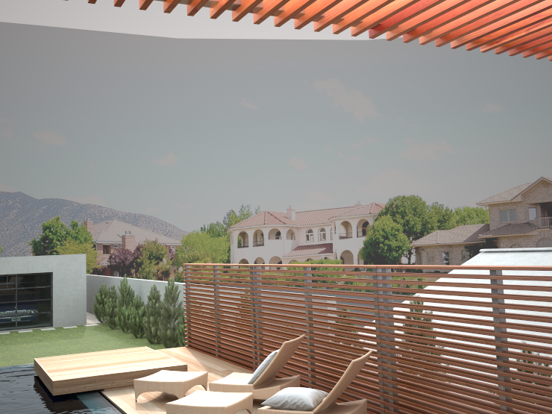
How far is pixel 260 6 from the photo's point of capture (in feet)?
10.0

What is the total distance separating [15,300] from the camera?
25690mm

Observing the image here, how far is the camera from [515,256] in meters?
16.9

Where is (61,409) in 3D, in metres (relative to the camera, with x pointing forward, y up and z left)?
(8.95, -2.67, 2.84)

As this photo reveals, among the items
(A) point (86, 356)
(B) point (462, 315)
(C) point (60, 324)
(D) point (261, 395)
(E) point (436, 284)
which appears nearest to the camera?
(E) point (436, 284)

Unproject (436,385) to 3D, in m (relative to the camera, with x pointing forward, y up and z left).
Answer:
(6.79, -1.81, -1.64)

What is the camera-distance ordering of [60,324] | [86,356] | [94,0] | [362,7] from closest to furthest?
[94,0]
[362,7]
[86,356]
[60,324]

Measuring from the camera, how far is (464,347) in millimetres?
6407

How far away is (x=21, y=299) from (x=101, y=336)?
218 inches

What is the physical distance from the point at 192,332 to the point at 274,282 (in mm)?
4127

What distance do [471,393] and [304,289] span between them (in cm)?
344

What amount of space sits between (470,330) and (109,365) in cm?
650

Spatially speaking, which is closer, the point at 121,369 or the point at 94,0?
the point at 94,0

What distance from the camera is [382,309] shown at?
7790 mm

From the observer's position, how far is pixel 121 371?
10.1 m

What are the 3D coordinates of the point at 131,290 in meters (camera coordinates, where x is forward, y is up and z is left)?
(22.92, -2.86, 4.95)

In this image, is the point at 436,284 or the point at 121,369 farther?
the point at 121,369

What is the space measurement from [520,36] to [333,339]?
579cm

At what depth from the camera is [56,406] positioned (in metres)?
9.11

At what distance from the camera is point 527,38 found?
361 centimetres

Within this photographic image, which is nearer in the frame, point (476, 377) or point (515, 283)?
point (476, 377)

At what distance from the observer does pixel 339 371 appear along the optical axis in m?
8.68

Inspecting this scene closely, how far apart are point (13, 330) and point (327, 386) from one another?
19.7m
